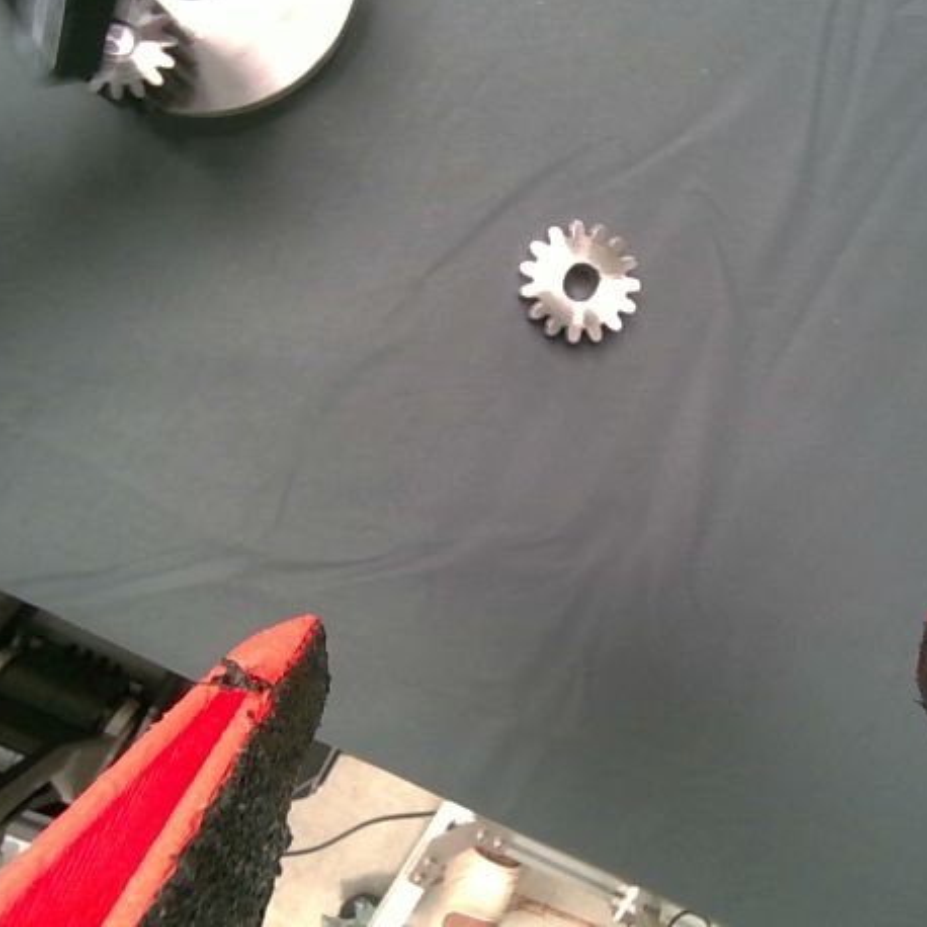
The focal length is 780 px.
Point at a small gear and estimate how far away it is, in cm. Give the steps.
Position in the image: (587, 254)
Edges: (580, 221), (580, 341)
Size in pixels = 341 - 221 = 120 px
True size ≈ 5.1 cm
Distance from the camera = focal length * true size / size in pixels = 780 * 5.1 / 120 = 33.1 cm
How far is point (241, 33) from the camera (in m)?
0.318
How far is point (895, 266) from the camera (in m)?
0.370
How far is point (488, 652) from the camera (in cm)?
37.1
